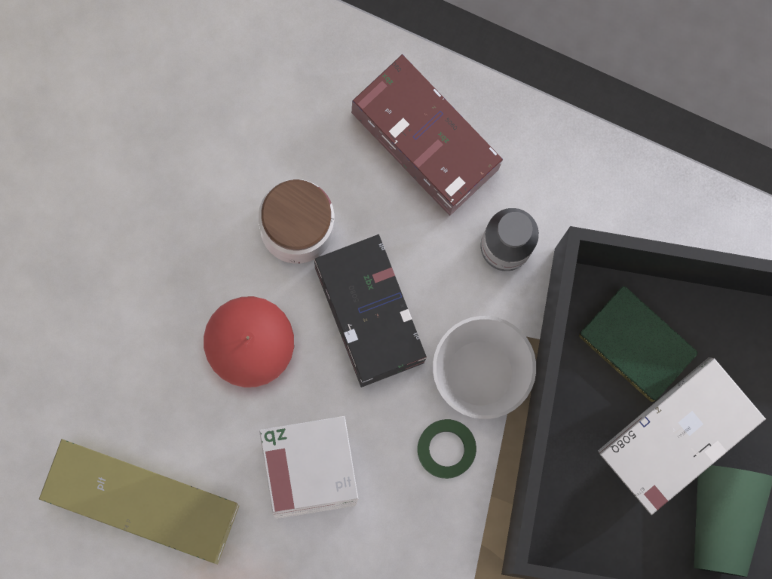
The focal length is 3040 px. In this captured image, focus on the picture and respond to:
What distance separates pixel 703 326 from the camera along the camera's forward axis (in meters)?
2.763

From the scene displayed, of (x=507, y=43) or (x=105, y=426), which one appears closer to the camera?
(x=105, y=426)

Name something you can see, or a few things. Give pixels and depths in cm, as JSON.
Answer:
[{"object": "cup", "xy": [729, 519], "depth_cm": 268.4}, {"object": "box", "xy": [309, 467], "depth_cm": 254.8}]

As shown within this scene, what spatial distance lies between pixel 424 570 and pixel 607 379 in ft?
0.785

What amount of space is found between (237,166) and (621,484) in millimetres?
452

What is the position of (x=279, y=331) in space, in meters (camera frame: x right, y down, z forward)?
(-0.094, 0.037, 2.692)

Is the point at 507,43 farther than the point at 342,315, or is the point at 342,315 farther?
the point at 507,43

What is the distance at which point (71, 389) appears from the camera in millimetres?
2749

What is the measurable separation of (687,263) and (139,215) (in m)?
0.505

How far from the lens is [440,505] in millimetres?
2746

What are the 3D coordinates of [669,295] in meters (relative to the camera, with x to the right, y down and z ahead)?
(0.257, 0.006, 2.766)

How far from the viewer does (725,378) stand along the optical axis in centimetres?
263.0

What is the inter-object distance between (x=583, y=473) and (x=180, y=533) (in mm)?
375

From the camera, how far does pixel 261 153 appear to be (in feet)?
9.101

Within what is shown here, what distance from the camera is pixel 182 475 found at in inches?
108.00

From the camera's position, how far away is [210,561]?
8.673 feet

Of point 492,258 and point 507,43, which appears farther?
point 507,43

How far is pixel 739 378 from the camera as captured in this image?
275.9 cm
